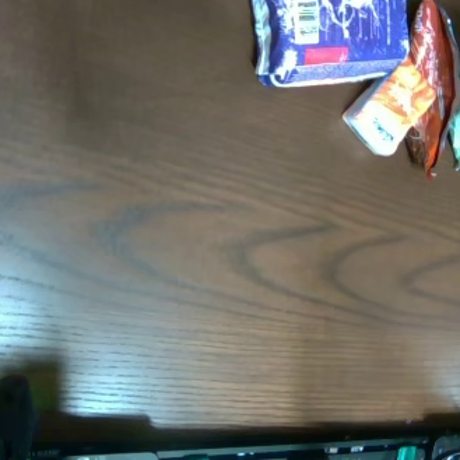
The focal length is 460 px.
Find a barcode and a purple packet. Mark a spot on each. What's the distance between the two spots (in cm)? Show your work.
Barcode: pixel (305, 21), depth ≈ 33.8 cm
Purple packet: pixel (333, 34), depth ≈ 34.8 cm
Offset in the image plane ≈ 2.3 cm
Depth offset = 34.8 − 33.8 = 1.0 cm
Distance = √(offset in the image plane² + depth offset²) = √(2.3² + 1.0²) = 2.5 cm
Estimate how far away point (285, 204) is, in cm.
41.2
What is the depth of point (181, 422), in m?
0.397
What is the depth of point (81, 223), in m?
0.343
